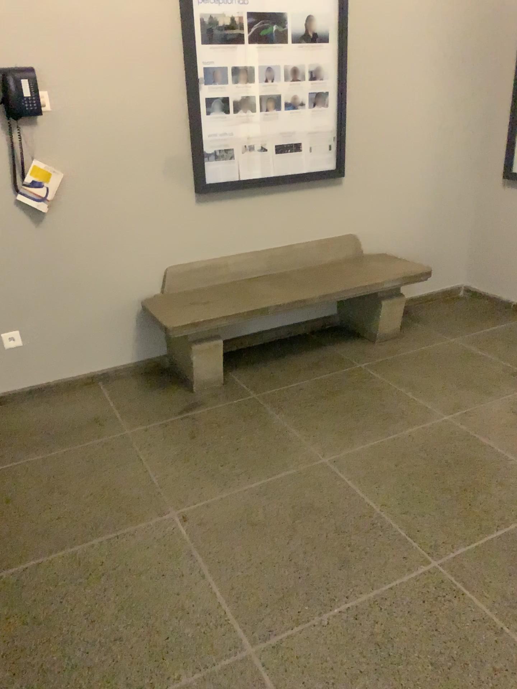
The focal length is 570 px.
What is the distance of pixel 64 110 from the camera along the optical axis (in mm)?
2773

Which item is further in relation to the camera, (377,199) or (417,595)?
(377,199)

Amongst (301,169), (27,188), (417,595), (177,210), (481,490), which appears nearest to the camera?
(417,595)

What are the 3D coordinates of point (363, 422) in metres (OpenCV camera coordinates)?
(0.51, 0.41, 2.75)

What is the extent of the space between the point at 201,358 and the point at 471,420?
4.57 ft

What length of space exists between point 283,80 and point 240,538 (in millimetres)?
2453

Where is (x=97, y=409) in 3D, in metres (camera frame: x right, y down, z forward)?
(-0.84, 0.38, 2.99)

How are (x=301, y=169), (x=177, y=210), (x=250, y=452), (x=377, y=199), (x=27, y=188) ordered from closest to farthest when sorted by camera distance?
1. (x=250, y=452)
2. (x=27, y=188)
3. (x=177, y=210)
4. (x=301, y=169)
5. (x=377, y=199)

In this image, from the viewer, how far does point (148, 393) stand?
10.3 feet

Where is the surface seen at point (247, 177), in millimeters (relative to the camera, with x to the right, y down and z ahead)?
(-56, -922, 3320)

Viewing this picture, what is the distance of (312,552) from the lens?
6.51 ft

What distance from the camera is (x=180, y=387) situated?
3.19m

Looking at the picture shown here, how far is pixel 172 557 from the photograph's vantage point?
1988 millimetres

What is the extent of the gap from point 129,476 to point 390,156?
102 inches

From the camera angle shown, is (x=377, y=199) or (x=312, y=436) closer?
(x=312, y=436)

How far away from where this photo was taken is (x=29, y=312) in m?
3.01

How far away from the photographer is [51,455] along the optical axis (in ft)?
8.56

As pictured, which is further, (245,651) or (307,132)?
(307,132)

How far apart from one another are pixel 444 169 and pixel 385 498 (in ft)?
8.40

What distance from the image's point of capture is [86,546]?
2053 millimetres

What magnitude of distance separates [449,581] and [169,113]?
2.52 m

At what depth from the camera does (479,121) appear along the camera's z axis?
12.8ft

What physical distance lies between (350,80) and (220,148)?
35.7 inches
